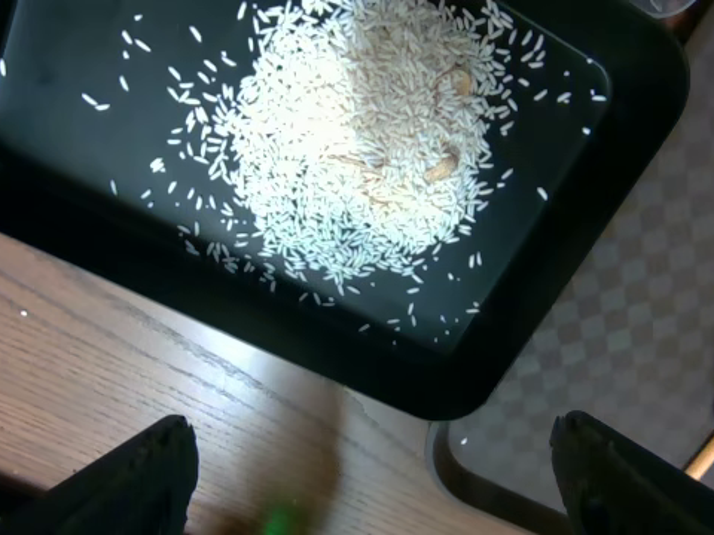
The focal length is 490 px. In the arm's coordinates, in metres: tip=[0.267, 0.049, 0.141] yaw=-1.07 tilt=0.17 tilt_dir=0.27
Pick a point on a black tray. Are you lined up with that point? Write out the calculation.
Black tray: pixel (51, 207)
Spot straight below the gripper: (358, 249)
Error right in the picture ≈ -0.143 m
Error up in the picture ≈ 0.020 m
Picture right, in the arm's axes = (cos(yaw), sin(yaw)) = (cos(-1.07), sin(-1.07)) = (0.480, -0.877)
Picture up, in the arm's axes = (-sin(yaw), cos(yaw)) = (0.877, 0.480)
Move = error right × picture right + error up × picture up = -0.143 × (0.480, -0.877) + 0.020 × (0.877, 0.480) = (-0.051, 0.135) m
Goal = tip + move = (0.267, 0.049) + (-0.051, 0.135) = (0.216, 0.184) m
Length of the move = √((-0.051)² + 0.135²) = 0.144 m
Lined up (within 0.02 m)? 0.144 ≥ 0.02, so no
